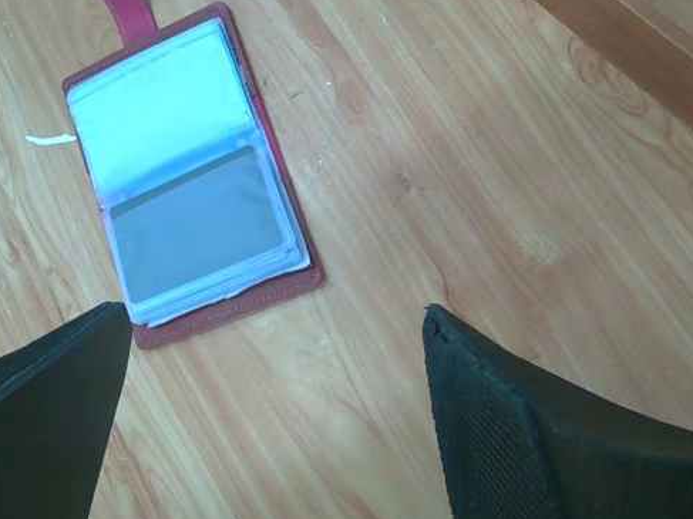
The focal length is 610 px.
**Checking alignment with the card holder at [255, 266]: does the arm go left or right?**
Left, that's it.

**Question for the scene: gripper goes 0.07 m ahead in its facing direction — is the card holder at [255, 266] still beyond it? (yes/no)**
Yes

